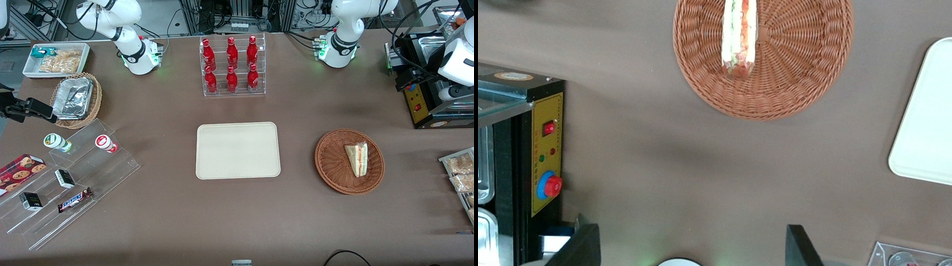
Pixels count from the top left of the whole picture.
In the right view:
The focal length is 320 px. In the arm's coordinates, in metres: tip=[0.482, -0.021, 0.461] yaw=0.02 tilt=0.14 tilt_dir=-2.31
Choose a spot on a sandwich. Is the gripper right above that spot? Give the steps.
Sandwich: at (740, 30)
Where the gripper would land: (734, 92)
Gap right in the image ≈ 0.013 m
Gap up in the image ≈ 0.108 m
Image right, in the arm's axes = (cos(yaw), sin(yaw)) = (cos(0.02), sin(0.02)) = (1.000, 0.020)
Image up, in the arm's axes = (-sin(yaw), cos(yaw)) = (-0.020, 1.000)
Move = gap right × image right + gap up × image up = 0.013 × (1.000, 0.020) + 0.108 × (-0.020, 1.000) = (0.011, 0.108) m
Target = tip + move = (0.482, -0.021) + (0.011, 0.108) = (0.493, 0.087) m
Distance to move = √(0.011² + 0.108²) = 0.109 m
Lined up (within 0.02 m)? 0.109 ≥ 0.02, so no
